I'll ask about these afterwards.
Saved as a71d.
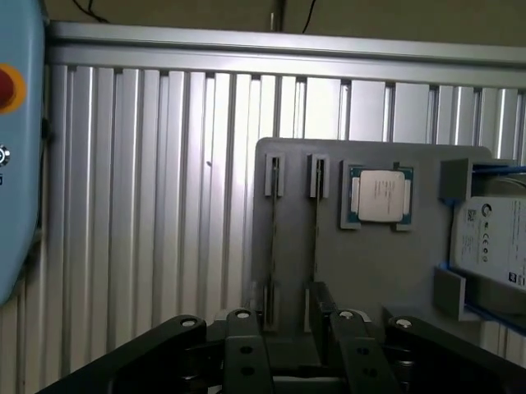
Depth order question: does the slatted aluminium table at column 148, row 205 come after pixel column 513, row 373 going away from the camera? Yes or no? Yes
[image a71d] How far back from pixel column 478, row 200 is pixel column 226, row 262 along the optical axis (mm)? 44
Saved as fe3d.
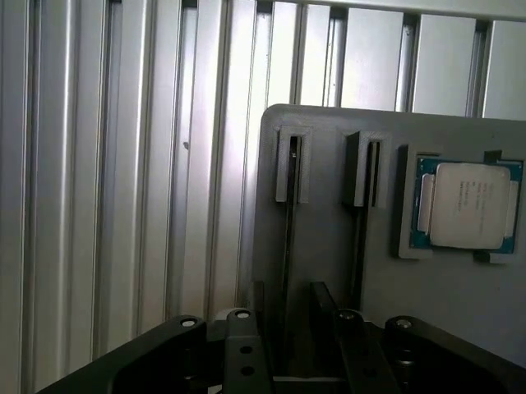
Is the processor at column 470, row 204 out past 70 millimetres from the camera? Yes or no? Yes
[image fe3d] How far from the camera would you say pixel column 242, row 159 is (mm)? 179
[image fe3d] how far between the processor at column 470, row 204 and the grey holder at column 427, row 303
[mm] 59
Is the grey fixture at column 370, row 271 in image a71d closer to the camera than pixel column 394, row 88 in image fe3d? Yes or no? No
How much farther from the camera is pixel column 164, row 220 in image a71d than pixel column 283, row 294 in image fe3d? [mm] 116
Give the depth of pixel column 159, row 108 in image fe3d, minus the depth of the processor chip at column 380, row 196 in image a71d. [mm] -89
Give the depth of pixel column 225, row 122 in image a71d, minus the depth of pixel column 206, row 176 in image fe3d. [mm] 106
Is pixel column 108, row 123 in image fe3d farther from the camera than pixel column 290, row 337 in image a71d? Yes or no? No
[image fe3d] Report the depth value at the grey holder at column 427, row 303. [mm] 174
